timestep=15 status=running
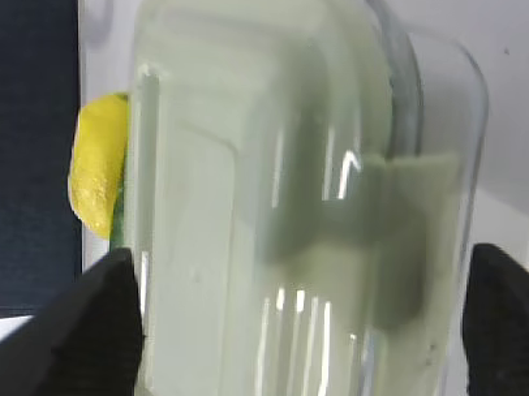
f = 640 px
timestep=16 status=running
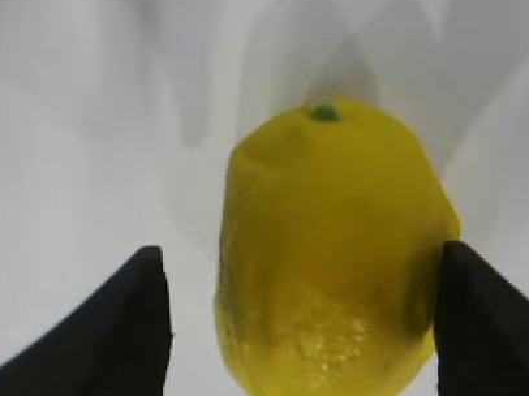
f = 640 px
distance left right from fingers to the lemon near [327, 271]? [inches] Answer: 0.2 in to the right
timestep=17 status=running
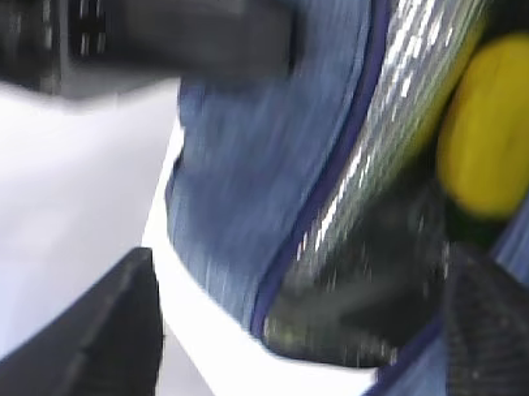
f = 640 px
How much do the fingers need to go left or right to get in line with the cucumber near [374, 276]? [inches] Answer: 1.2 in to the right
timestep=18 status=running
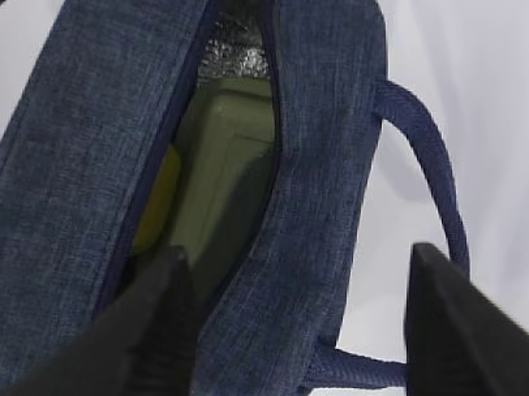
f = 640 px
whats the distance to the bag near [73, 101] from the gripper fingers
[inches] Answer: 6.0 in
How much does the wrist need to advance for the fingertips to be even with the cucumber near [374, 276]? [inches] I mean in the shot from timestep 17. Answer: 3.8 in
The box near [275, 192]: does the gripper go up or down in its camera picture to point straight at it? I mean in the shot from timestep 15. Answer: up
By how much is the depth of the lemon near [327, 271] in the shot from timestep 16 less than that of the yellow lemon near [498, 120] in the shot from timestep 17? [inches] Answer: 3.6 in
